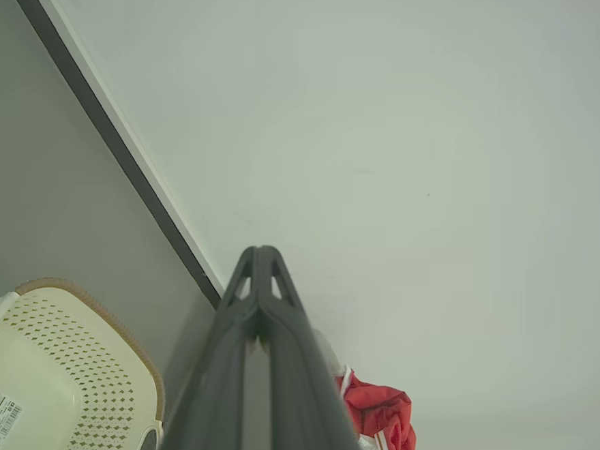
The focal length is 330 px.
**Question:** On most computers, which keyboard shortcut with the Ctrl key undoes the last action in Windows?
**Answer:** Ctrl+Z

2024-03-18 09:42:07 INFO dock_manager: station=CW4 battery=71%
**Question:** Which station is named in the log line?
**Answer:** The station in the log line is CW4.

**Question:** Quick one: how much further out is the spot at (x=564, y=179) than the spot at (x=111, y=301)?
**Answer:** That's about 0.090 m.

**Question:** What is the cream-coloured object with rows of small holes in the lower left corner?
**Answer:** It is a plastic basket.

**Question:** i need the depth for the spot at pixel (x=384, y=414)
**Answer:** 0.627 m.

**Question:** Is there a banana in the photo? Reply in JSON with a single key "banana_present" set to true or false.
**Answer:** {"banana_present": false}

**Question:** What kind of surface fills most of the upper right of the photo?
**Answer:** A plain, pale surface

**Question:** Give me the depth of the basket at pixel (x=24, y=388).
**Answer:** Roughly 0.389 m from the viewpoint.

